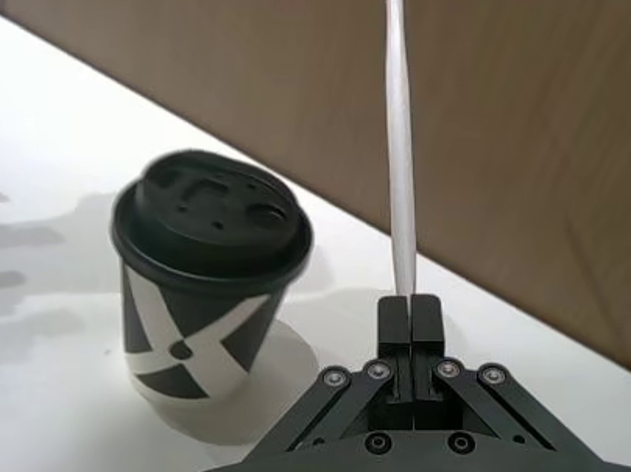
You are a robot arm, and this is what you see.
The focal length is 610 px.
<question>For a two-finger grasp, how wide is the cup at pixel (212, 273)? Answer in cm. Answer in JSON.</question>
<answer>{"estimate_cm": 7.9}</answer>
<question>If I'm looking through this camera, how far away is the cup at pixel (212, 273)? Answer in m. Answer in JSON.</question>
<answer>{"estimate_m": 0.244}</answer>
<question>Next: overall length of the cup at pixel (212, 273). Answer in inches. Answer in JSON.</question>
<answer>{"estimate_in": 4.4}</answer>
